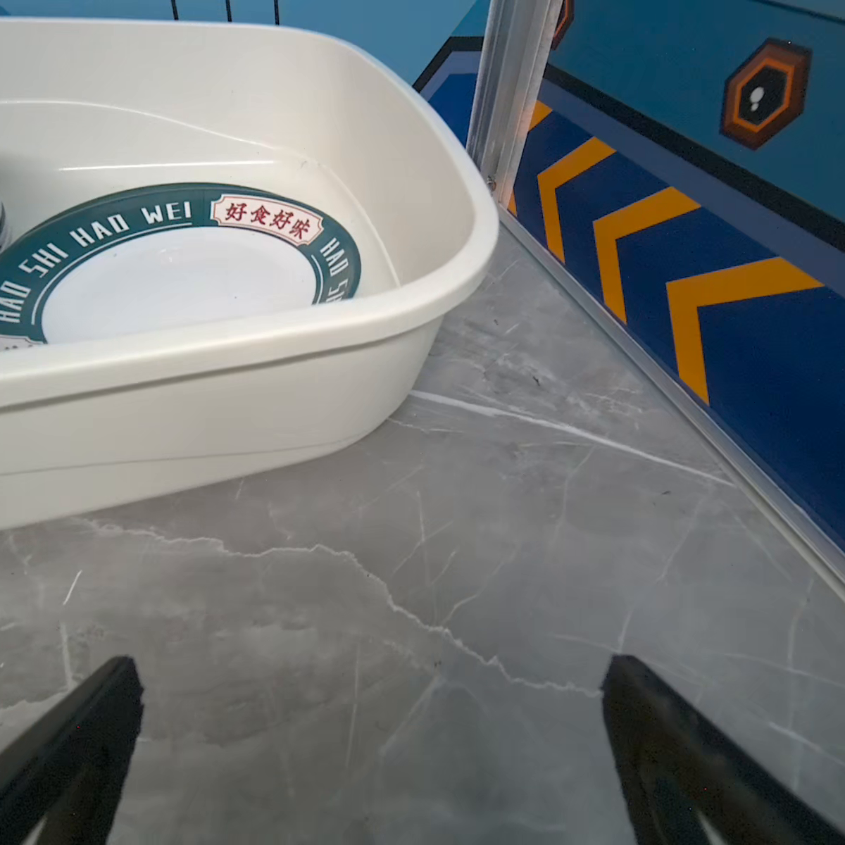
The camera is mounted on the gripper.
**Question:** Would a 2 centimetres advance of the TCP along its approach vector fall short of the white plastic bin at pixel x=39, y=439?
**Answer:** yep

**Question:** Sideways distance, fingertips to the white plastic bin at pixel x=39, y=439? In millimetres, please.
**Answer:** left 89 millimetres

